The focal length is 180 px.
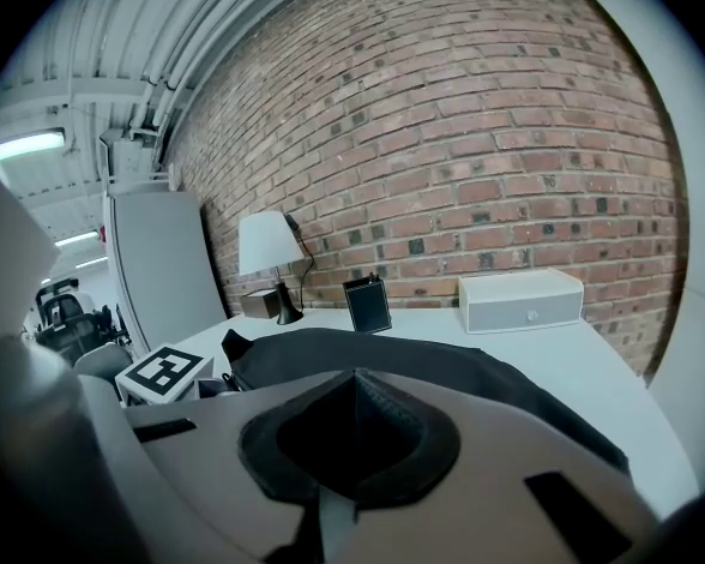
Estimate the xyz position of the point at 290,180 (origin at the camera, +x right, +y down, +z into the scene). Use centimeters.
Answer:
(-22.8, -37.3, 59.8)

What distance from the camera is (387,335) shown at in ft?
1.30

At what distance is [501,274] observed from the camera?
387mm

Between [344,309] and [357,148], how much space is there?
0.52 meters

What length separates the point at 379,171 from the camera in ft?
1.50

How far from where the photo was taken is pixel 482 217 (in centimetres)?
37.5

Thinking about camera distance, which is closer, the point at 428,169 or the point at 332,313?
the point at 428,169

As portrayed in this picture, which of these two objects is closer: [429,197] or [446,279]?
[429,197]

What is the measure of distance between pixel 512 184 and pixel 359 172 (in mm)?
410

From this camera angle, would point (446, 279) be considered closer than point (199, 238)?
Yes

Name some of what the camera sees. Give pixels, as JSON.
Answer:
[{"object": "backpack", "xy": [451, 366]}]

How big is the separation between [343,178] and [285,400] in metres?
0.57

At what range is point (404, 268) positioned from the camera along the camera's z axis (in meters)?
0.51

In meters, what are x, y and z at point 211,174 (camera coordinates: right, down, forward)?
(-0.861, -0.654, 0.847)

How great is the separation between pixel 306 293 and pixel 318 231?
0.26 meters

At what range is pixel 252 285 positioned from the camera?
885 millimetres

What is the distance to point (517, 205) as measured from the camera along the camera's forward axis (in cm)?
32.5

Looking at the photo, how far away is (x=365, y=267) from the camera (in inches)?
22.11
